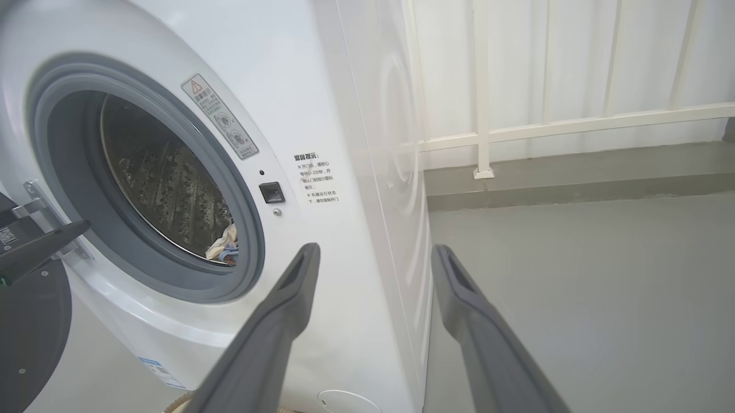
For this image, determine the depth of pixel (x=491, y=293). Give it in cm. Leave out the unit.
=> 66.6
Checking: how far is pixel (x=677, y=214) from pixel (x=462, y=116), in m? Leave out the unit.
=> 0.653
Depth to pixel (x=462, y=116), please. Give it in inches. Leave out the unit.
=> 37.2
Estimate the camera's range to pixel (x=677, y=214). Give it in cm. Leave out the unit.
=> 71.9
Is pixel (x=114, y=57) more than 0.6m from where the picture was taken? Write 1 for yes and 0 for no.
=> 0
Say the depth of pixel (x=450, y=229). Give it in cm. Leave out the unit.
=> 91.4
